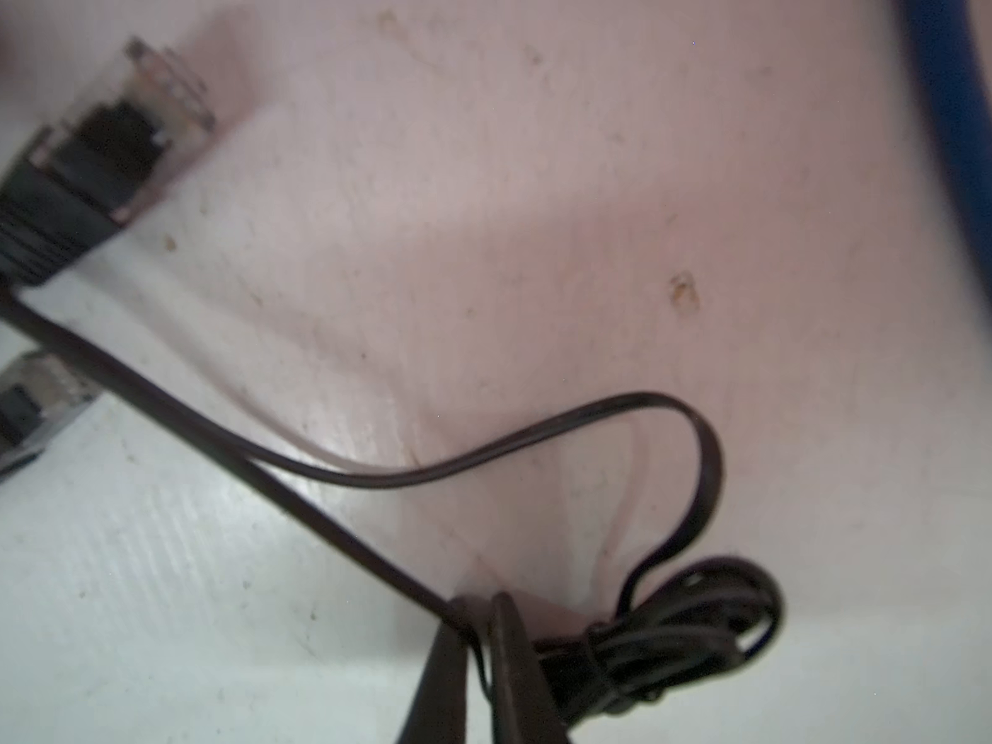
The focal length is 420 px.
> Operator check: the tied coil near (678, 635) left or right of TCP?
right
